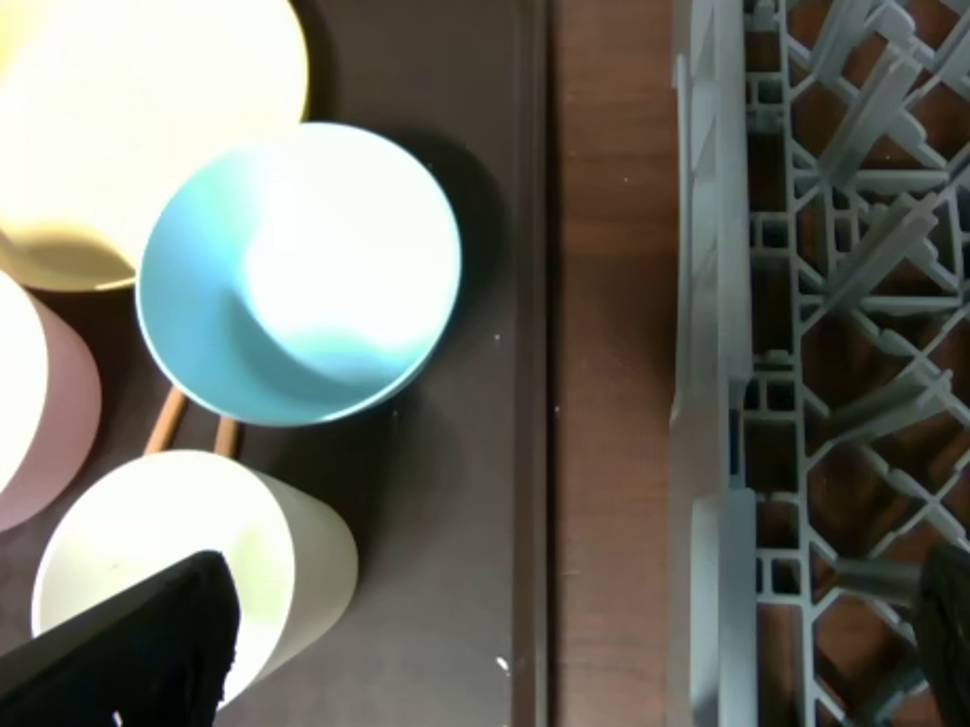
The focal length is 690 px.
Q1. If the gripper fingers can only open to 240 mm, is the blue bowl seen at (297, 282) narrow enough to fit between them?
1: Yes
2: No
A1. 1

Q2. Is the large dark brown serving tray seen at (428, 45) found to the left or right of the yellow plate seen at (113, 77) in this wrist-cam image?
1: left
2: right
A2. 2

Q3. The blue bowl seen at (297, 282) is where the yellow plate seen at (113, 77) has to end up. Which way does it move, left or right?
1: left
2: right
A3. 2

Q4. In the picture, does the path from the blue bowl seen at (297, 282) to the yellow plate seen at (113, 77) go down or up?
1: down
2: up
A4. 2

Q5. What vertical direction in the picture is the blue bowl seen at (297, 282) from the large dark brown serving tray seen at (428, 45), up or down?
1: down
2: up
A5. 1

